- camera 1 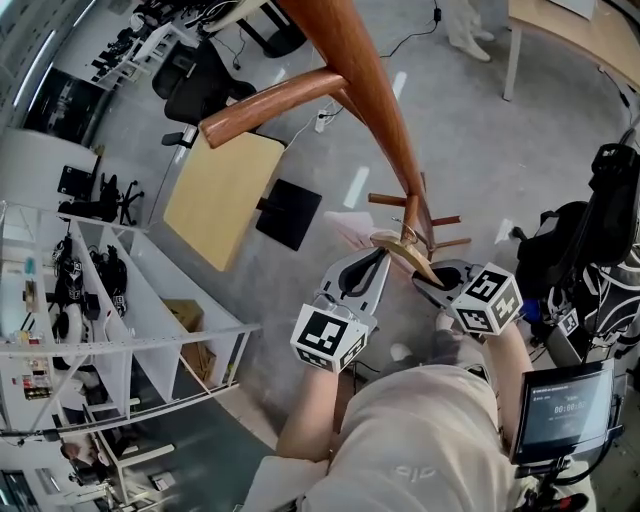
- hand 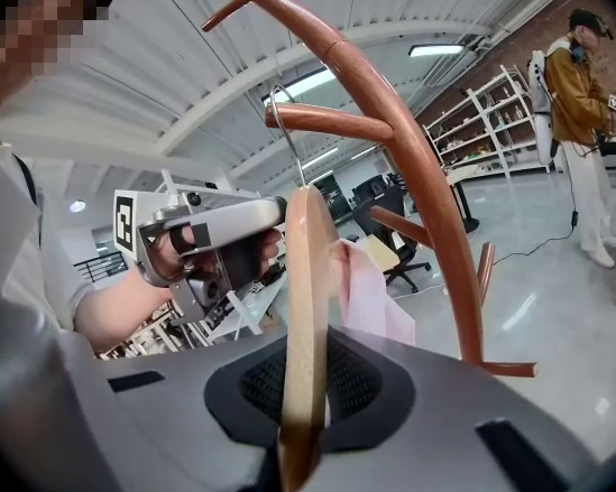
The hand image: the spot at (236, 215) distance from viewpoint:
0.12 m
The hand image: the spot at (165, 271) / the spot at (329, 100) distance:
3.78 m
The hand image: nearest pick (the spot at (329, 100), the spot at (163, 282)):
The spot at (163, 282)
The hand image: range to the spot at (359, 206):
1.40 m
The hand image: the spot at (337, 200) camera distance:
5.67 m
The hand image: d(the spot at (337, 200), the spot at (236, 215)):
5.86 m
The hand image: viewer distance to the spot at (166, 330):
2.52 m
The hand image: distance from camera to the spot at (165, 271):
0.14 m
